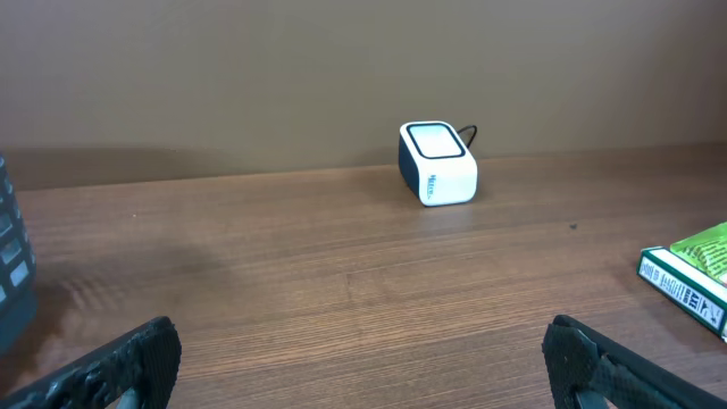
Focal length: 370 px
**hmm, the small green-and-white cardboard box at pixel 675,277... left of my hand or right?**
right

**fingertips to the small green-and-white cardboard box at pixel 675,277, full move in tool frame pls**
right: 303 millimeters, down: 146 millimeters, forward: 218 millimeters

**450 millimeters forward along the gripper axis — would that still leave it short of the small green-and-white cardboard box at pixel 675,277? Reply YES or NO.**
NO

